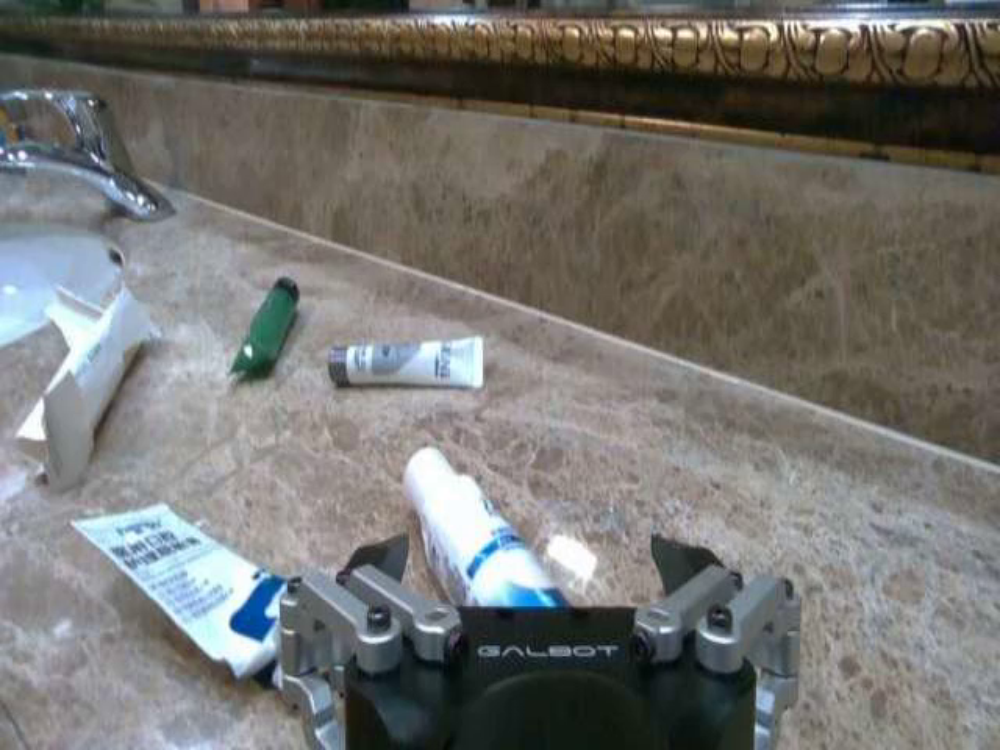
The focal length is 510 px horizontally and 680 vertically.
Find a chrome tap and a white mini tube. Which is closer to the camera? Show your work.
Chrome tap: pixel (64, 149), depth ≈ 64.9 cm
White mini tube: pixel (405, 364), depth ≈ 37.8 cm
Comparison: 37.8 < 64.9
Closer to the camera: white mini tube
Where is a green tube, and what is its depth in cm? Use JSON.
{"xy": [266, 327], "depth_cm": 41.7}
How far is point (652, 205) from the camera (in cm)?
36.5
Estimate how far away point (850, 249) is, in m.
0.305
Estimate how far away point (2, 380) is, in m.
0.417
